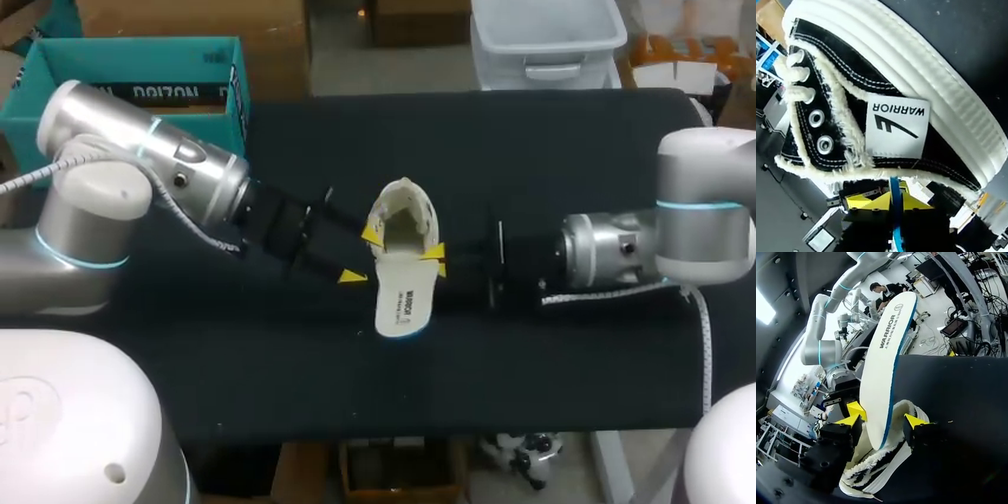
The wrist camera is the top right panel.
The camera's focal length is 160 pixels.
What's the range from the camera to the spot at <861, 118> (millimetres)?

approximately 94 mm

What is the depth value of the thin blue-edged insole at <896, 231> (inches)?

approximately 3.3 in

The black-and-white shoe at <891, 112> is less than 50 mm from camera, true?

no

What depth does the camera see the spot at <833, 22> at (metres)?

approximately 0.085 m

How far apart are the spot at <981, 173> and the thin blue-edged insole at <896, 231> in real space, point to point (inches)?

approximately 2.7 in

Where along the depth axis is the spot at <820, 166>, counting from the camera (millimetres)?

approximately 89 mm

